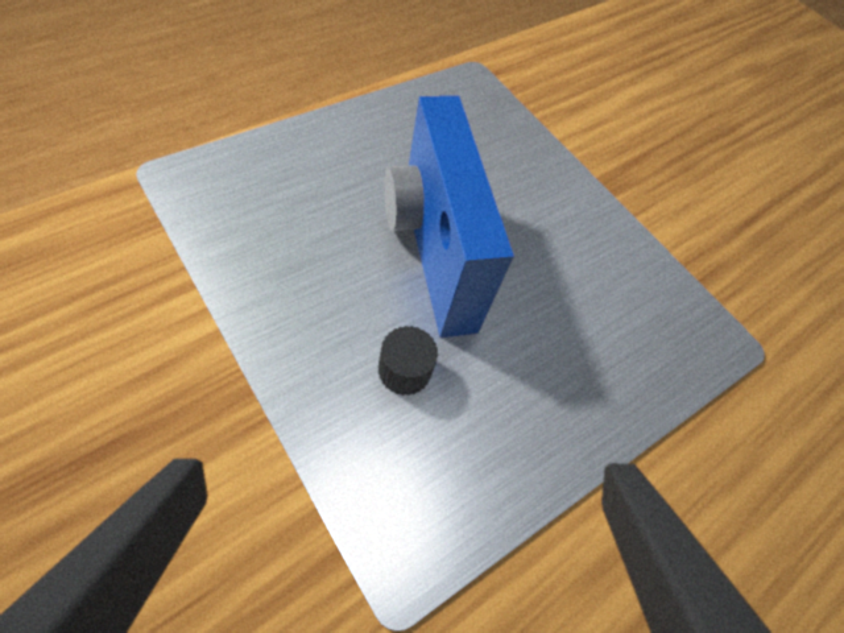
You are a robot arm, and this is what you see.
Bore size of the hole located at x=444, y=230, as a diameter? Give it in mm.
20
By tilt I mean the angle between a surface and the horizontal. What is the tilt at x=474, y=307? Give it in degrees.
90
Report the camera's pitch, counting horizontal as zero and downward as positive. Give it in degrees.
59
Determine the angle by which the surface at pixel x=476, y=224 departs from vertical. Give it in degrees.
90
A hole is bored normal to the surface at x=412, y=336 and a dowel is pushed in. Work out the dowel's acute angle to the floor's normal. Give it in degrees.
0
